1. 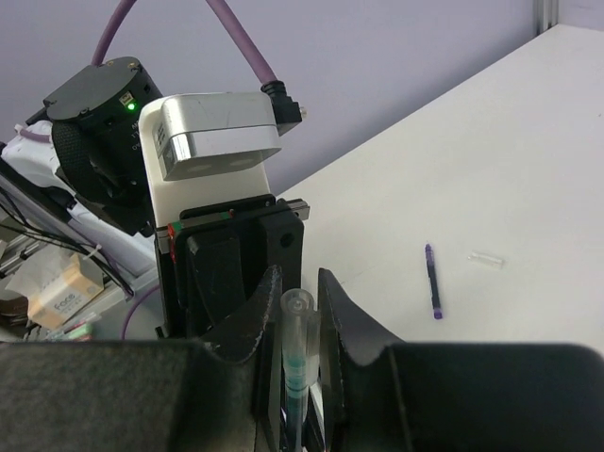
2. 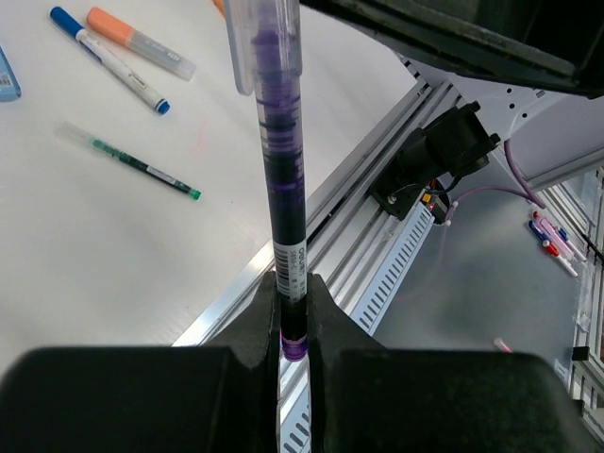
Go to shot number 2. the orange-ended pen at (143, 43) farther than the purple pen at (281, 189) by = 0.311 metres.
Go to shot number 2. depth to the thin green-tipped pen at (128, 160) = 0.365 metres.
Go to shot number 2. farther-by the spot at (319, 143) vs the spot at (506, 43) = 0.434 metres.
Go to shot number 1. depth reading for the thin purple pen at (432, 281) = 0.484 metres.
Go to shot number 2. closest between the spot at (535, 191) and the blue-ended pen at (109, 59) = The blue-ended pen at (109, 59).
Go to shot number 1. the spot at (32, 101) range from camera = 0.555 metres.
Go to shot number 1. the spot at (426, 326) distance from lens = 0.452 metres.
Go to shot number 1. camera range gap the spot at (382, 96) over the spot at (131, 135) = 0.551 metres.
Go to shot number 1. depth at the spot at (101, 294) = 0.786 metres.
